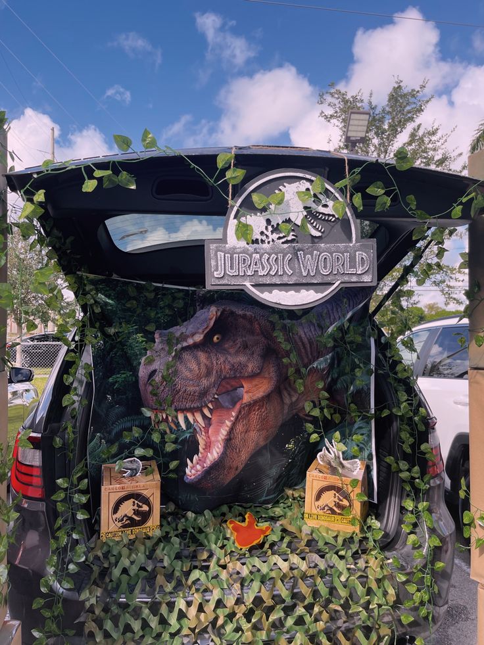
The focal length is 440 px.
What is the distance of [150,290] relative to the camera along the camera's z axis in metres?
2.62

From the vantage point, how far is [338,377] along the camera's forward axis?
8.56ft

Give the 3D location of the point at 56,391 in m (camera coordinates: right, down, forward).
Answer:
(-0.92, 0.34, 2.20)

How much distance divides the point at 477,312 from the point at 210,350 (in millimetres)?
1408

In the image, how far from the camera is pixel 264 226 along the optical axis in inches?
67.7

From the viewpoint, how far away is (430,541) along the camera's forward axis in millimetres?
2107

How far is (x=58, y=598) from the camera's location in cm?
187

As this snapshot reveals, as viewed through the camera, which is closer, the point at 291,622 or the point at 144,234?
the point at 291,622

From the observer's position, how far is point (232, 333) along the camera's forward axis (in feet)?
8.61

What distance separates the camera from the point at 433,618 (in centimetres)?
204

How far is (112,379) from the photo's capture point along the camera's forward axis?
8.34 ft

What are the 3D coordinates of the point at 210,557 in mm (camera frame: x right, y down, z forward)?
(-158, 1187, 2240)

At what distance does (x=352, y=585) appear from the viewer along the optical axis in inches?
79.7

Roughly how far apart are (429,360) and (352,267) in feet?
9.76

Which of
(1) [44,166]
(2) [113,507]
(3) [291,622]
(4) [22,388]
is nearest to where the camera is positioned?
(1) [44,166]

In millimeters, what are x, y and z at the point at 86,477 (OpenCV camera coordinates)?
(-802, 797, 2291)

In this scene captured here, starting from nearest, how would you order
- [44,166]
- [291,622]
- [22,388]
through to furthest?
[44,166]
[291,622]
[22,388]

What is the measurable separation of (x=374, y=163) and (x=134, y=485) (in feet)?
6.33

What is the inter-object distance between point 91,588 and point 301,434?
1.35 meters

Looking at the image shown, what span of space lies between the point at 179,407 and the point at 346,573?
1211 millimetres

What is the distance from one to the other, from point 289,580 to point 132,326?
5.08 feet

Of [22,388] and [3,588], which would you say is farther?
[22,388]

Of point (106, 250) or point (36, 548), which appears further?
point (106, 250)
